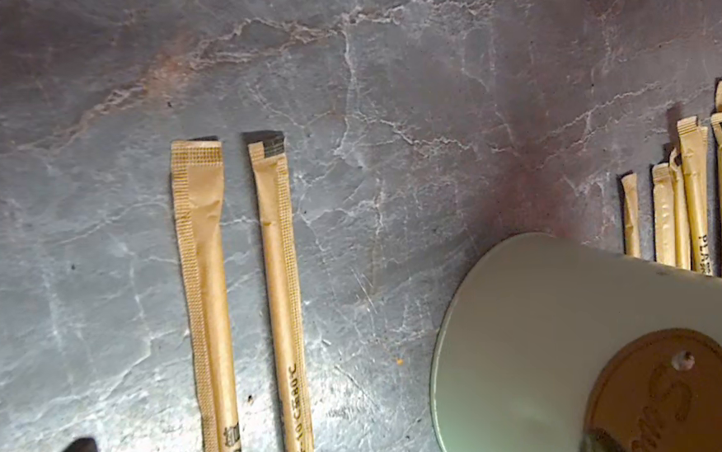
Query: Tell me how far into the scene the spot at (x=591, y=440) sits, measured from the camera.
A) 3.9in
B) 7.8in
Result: A)
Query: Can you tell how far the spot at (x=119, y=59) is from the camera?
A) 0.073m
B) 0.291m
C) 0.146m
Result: C)
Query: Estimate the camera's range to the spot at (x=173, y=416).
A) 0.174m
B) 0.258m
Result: A)
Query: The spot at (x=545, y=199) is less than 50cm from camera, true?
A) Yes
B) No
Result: A)
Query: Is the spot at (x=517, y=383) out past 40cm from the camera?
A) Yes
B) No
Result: B)
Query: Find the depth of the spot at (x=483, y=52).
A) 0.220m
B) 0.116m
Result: A)
